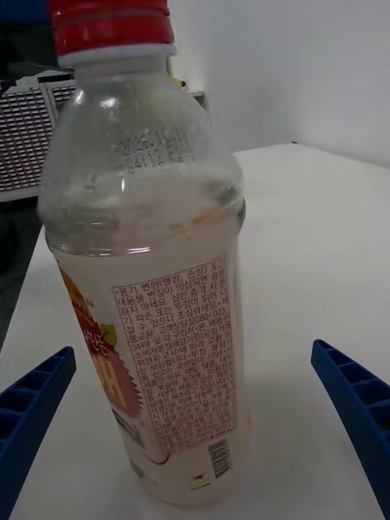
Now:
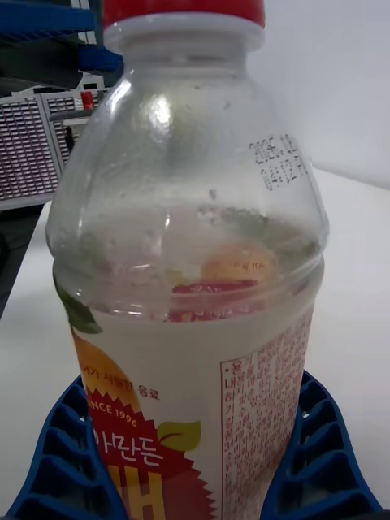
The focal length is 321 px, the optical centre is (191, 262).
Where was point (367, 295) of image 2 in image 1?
[358, 258]
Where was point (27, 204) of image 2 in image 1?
[35, 194]
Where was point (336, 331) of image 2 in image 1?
[327, 288]
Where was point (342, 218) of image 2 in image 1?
[339, 193]
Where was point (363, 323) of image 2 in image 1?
[352, 282]
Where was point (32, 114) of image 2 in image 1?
[38, 104]
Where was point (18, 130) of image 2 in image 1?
[24, 120]
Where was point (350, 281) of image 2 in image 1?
[343, 247]
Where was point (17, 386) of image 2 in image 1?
[42, 337]
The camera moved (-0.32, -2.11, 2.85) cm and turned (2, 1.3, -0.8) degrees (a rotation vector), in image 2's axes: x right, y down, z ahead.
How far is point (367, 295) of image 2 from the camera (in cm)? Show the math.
Match in image 1: (358, 258)
Lens distortion: small
Without the rotation = (358, 258) rotated by (-2, -1.3, 0.8) degrees = (349, 271)
Disparity in y = 271 − 295 = -24 px
Pixels from centre = 271 − 262 = 9 px
Depth = (focal length × move down − pixels from centre × move ahead) ÷ disparity = (321 × (-2.11) − 9 × 2.85) ÷ (-24) = (-677.31 − 25.65) ÷ (-24) = -702.96 ÷ (-24) = 29.3 cm
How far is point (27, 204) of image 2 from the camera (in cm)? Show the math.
Match in image 1: (35, 194)
Lens distortion: small
Without the rotation = (35, 194) rotated by (-2, -1.3, 0.8) degrees = (28, 203)
Disparity in x = 28 − 27 = 1 px, too small to triangulate
Depth by eye ≈ 310.1 cm
